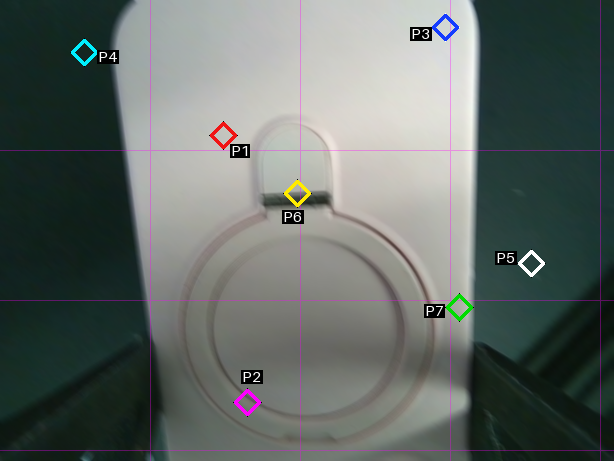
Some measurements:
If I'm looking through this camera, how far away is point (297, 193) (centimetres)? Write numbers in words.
eight centimetres
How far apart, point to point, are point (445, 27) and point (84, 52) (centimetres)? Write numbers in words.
twenty centimetres
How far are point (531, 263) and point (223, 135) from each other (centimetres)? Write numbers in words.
twenty-six centimetres
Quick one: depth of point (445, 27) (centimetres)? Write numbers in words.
seven centimetres
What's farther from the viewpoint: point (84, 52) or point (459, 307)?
point (84, 52)
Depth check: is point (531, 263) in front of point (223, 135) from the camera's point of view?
no
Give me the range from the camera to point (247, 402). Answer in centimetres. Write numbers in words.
nine centimetres
